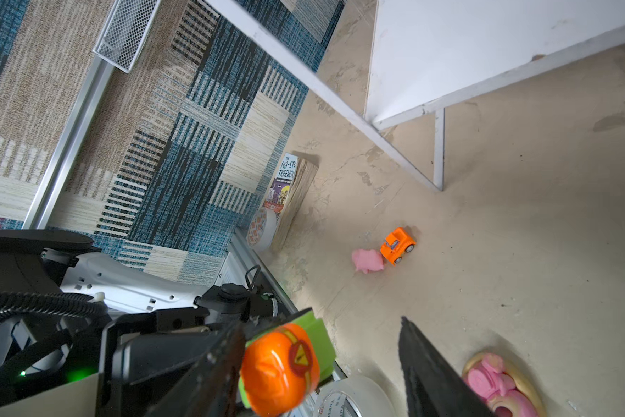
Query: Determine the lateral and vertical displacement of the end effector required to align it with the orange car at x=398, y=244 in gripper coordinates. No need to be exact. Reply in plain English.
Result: Move the gripper 4 inches right and 4 inches down.
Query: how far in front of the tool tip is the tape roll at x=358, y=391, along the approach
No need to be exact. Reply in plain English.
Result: About 4 inches along the axis.
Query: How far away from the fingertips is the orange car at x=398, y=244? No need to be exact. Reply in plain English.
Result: The orange car at x=398, y=244 is 9 inches away.
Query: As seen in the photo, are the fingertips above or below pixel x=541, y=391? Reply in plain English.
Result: In the photo, the fingertips are above pixel x=541, y=391.
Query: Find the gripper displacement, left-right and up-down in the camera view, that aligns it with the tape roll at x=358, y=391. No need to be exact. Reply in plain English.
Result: Translate 2 inches right and 9 inches down.
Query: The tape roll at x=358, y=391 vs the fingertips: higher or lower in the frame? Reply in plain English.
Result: The tape roll at x=358, y=391 is lower in the frame.
